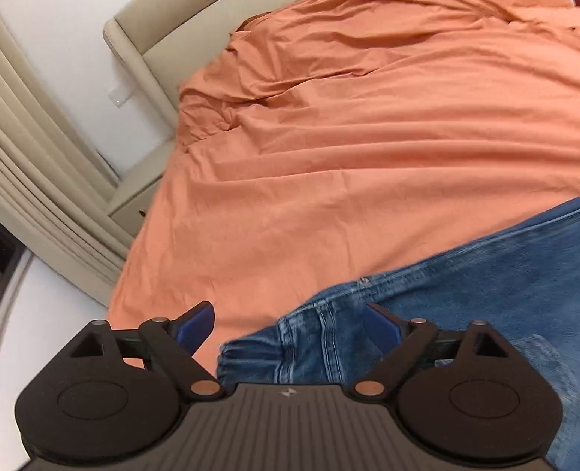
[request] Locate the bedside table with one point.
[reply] (137, 203)
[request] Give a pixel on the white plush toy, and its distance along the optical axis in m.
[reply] white plush toy not found
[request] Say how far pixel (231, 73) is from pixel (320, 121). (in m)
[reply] 0.404
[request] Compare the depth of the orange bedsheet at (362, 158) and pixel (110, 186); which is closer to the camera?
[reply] orange bedsheet at (362, 158)
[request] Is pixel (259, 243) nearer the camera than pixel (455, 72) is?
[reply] yep
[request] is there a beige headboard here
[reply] yep
